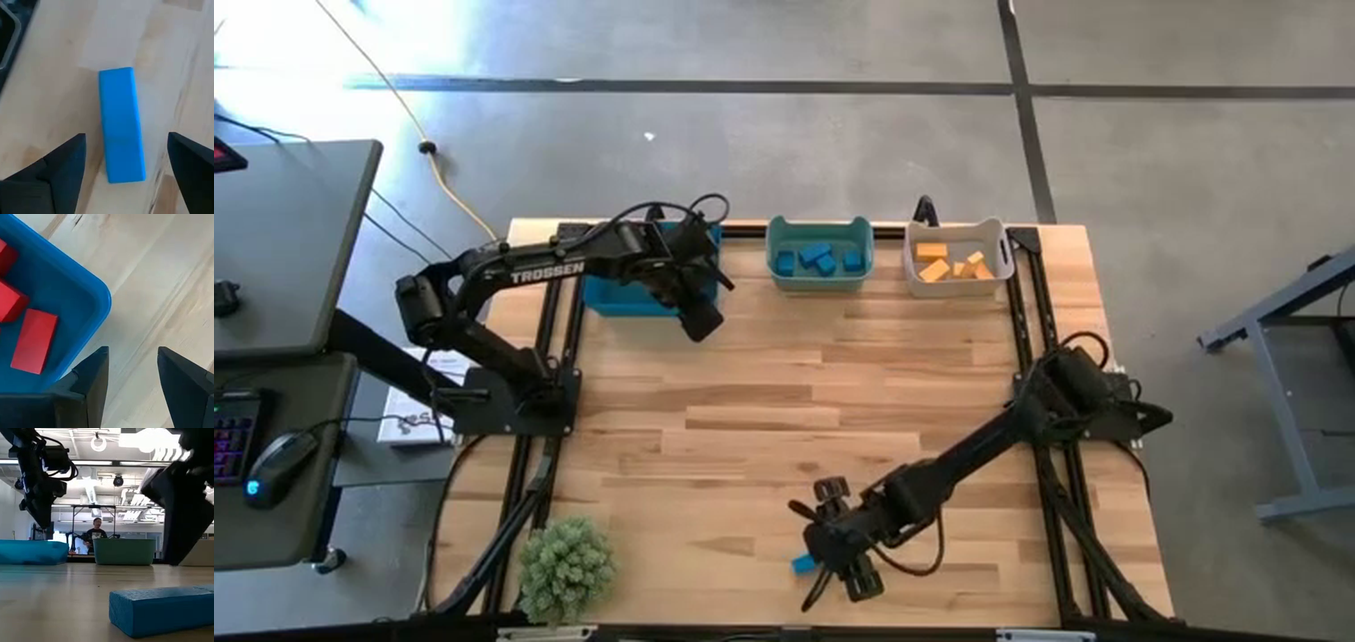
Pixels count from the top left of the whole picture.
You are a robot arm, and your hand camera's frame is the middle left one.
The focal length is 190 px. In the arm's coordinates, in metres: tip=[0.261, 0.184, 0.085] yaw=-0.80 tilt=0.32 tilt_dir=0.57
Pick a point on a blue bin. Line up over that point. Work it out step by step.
Blue bin: at (76, 297)
Where the gripper would land: (122, 337)
Gap right in the image ≈ -0.048 m
Gap up in the image ≈ 0.042 m
Image right, in the arm's axes = (cos(yaw), sin(yaw)) = (cos(-0.80), sin(-0.80)) = (0.697, -0.717)
Image up, in the arm's axes = (-sin(yaw), cos(yaw)) = (0.717, 0.697)
Move = gap right × image right + gap up × image up = -0.048 × (0.697, -0.717) + 0.042 × (0.717, 0.697) = (-0.003, 0.064) m
Goal = tip + move = (0.261, 0.184) + (-0.003, 0.064) = (0.258, 0.248) m
Length of the move = √((-0.003)² + 0.064²) = 0.064 m
Lined up before the move (within 0.02 m)? 0.064 ≥ 0.02, so no
